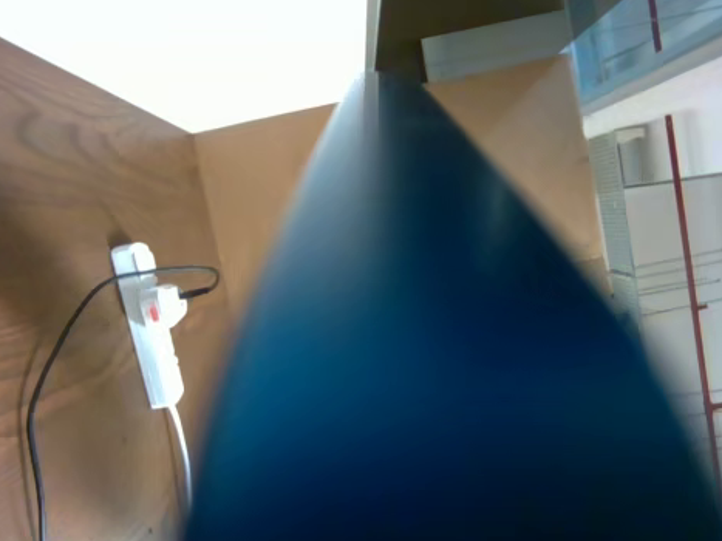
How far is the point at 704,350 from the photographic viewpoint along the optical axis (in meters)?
2.98

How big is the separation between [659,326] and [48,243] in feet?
10.95

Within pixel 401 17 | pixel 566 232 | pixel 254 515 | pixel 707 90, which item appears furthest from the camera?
pixel 707 90

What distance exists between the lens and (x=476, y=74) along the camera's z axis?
97.7cm

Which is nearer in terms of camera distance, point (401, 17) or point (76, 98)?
point (76, 98)

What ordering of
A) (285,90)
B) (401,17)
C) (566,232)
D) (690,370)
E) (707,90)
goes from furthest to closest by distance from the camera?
(690,370), (707,90), (566,232), (401,17), (285,90)

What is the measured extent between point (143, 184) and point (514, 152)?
0.68 m

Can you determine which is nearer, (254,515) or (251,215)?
(254,515)

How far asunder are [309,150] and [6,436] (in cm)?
73.9

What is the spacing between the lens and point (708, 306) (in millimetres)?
2977

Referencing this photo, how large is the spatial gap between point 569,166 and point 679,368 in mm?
2687

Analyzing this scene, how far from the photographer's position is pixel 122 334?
1.947 feet

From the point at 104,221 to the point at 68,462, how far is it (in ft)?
0.91

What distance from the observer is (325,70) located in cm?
79.8

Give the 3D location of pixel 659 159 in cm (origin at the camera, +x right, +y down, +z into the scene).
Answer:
(181.8, -67.4, 300.6)

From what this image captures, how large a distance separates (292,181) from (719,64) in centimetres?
195.4

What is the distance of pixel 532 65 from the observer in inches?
38.13

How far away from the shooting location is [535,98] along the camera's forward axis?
3.188ft

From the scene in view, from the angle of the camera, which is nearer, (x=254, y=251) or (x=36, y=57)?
(x=36, y=57)

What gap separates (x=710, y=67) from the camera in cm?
200.4

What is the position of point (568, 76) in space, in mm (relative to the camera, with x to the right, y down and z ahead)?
(403, -377, 964)

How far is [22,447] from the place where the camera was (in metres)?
0.40

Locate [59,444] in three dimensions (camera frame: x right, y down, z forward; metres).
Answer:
(-0.265, 0.153, 0.443)
